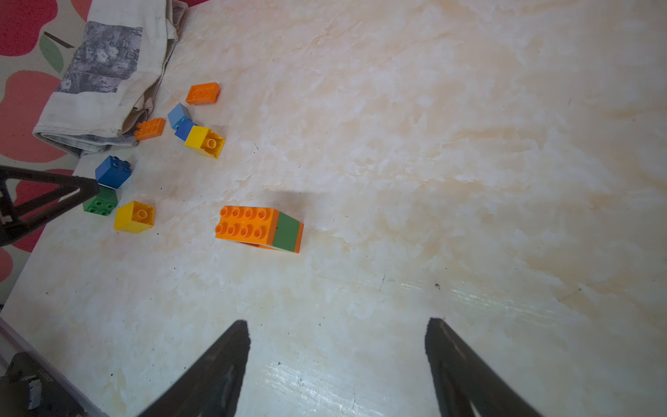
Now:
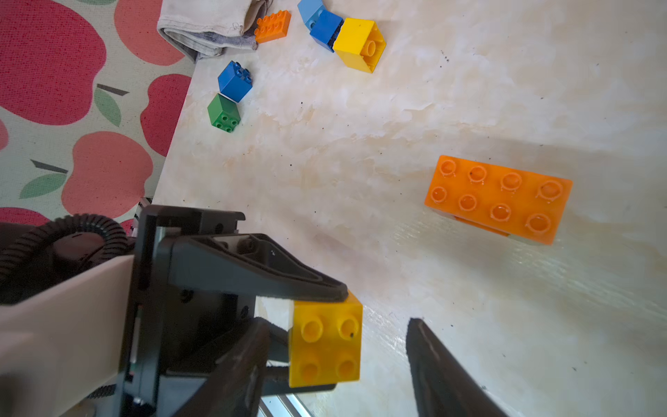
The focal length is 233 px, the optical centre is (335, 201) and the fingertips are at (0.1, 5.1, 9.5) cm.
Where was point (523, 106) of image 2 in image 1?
[292, 172]
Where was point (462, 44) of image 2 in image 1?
[264, 139]
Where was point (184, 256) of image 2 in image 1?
out of view
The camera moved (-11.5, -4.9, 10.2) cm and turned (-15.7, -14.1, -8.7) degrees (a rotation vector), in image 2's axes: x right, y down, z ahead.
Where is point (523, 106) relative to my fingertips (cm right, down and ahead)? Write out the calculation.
Match in image 1: (292, 172)
Lens distortion: small
With the camera's turn undone = (292, 172) rotated by (15.7, 14.1, 8.7) degrees = (359, 102)
Shift in x = 359 - 523 = -164 px
Pixels from centre = 359 - 335 = 24 px
Depth = (focal length · move right - pixels from centre · move ahead) / shift = (233 · (-11.5) - 24 · 10.2) / (-164) = (-2679.5 - 244.8) / (-164) = -2924.3 / (-164) = 17.8 cm
Right of the camera ≈ 14.4 cm
Down from the camera ≈ -6.8 cm
Offset = (right, down, depth) - fingertips = (14.4, -6.8, 17.8) - (0.1, 5.1, 9.5) = (14.3, -11.9, 8.3) cm
Would the fingertips close on that exact spot? no
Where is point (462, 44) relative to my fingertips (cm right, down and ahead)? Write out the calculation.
Match in image 1: (264, 139)
Lens distortion: small
With the camera's turn undone = (264, 139) rotated by (15.7, 14.1, 8.7) degrees = (335, 61)
Shift in x = 335 - 462 = -127 px
Pixels from centre = 335 - 335 = 0 px
Depth = (focal length · move right - pixels from centre · move ahead) / shift = (233 · (-11.5) - 0 · 10.2) / (-127) = (-2679.5 - 0) / (-127) = -2679.5 / (-127) = 21.1 cm
Right of the camera ≈ 11.6 cm
Down from the camera ≈ -13.2 cm
Offset = (right, down, depth) - fingertips = (11.6, -13.2, 21.1) - (0.1, 5.1, 9.5) = (11.5, -18.3, 11.6) cm
Would the fingertips close on that exact spot? no
